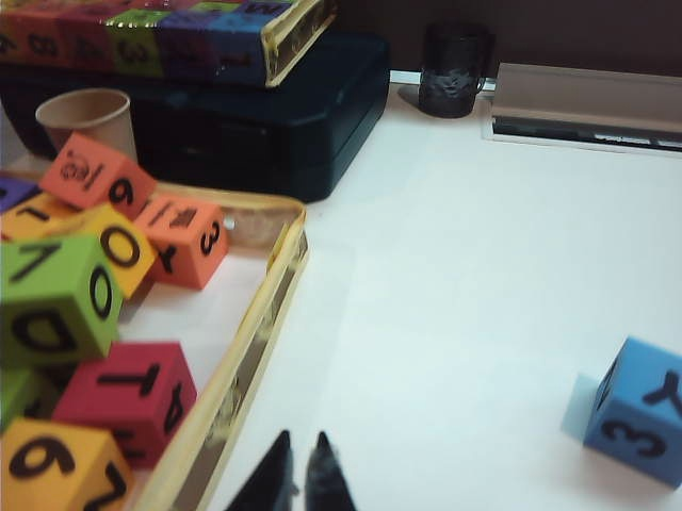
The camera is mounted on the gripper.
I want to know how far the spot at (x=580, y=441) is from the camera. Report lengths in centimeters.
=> Approximately 28.8 centimeters.
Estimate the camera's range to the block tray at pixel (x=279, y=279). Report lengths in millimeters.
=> It's about 324 millimeters away.
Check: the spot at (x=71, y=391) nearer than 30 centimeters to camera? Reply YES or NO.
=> YES
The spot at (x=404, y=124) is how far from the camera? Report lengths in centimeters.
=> I'd say 62.2 centimeters.
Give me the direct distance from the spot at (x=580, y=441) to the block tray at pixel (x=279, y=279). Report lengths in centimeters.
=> About 20.9 centimeters.
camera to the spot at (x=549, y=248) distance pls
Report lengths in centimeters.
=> It's 42.9 centimeters away.
